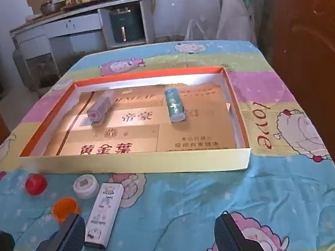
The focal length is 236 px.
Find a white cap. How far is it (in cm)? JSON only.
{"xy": [84, 186], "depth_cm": 26.3}
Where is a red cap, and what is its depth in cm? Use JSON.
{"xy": [35, 184], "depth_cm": 27.9}
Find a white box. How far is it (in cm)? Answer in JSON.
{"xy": [103, 216], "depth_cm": 23.1}
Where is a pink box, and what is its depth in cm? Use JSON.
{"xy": [100, 109], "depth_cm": 36.9}
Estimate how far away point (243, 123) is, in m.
0.27
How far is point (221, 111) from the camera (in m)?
0.34
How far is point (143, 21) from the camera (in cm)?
154.4
